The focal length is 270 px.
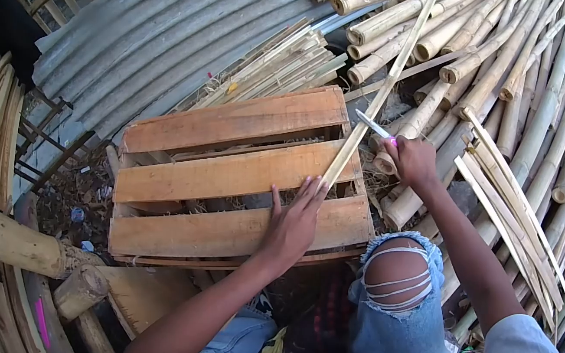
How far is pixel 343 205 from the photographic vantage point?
18.07 inches

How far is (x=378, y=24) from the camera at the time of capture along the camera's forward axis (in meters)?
0.748

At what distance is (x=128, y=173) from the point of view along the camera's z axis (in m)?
0.575

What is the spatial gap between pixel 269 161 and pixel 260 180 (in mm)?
43

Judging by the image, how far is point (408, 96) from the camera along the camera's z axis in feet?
3.315

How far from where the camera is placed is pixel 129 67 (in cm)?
78.9

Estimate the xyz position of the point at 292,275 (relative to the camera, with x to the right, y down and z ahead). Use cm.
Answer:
(2.5, 31.7, 80.5)

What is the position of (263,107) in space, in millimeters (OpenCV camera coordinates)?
(-42, -149, 564)

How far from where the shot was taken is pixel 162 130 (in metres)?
0.604

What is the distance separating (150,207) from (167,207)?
60 mm

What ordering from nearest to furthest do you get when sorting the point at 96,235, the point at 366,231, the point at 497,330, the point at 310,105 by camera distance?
the point at 497,330 < the point at 366,231 < the point at 310,105 < the point at 96,235

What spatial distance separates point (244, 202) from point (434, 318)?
689mm

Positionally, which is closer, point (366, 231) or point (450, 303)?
point (366, 231)

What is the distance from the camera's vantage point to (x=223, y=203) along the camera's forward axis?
2.901 feet

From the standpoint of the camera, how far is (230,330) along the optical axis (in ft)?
1.750

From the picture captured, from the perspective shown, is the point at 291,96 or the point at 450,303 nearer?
the point at 291,96

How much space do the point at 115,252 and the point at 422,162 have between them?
2.251 feet

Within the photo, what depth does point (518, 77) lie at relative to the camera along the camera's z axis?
25.61 inches

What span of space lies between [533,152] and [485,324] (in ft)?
2.276

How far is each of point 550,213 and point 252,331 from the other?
121.5 cm

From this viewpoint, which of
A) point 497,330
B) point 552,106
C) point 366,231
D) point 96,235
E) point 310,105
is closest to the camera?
point 497,330

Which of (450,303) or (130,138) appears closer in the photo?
(130,138)

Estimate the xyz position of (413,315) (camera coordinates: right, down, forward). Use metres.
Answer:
(0.170, 0.197, 0.297)
